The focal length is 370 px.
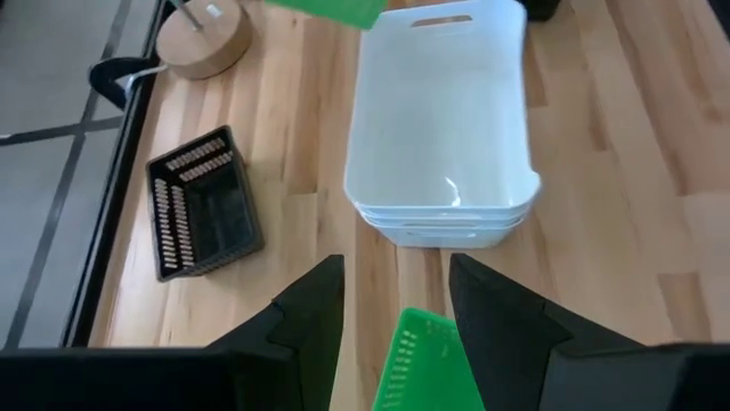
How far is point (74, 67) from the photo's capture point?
210.1 centimetres

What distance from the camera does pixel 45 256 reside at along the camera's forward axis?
165.8cm

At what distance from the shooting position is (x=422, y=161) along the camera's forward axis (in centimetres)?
39.6

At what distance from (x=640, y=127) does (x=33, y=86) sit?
289.5cm

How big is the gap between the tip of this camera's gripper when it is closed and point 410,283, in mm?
259

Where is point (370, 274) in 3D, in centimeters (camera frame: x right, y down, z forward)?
(0.2, 6.6, 37.3)

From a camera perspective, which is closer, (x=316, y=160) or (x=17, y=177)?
(x=316, y=160)

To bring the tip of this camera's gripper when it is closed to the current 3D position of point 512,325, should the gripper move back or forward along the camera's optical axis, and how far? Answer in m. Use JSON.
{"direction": "back", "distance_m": 0.040}

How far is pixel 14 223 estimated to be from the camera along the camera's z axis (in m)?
1.77

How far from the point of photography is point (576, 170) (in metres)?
0.36

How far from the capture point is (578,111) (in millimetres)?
386

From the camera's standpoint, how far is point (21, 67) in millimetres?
2218

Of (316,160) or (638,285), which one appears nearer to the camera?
(638,285)

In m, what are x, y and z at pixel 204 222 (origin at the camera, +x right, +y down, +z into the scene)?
(-0.196, 0.016, 0.442)

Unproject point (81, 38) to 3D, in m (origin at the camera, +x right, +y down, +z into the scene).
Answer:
(-1.716, -1.022, 2.190)

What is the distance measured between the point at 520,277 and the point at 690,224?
0.505 ft

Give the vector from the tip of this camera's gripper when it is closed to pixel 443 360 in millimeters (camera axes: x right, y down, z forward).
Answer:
(56, 114, 215)

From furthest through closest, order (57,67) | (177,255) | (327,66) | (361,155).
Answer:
(57,67) → (327,66) → (177,255) → (361,155)

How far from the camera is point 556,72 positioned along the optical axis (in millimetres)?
409

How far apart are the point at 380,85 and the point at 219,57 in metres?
0.28

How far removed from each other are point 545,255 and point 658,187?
123 mm

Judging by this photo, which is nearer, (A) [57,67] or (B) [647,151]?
(B) [647,151]

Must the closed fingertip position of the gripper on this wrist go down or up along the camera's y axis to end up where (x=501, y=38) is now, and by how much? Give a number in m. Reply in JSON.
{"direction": "up", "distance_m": 0.171}

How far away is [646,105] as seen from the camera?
37.1cm

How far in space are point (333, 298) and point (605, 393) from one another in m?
0.05

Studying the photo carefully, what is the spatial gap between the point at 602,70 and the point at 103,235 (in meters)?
0.61

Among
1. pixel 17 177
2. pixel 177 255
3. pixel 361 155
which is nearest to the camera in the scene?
pixel 361 155
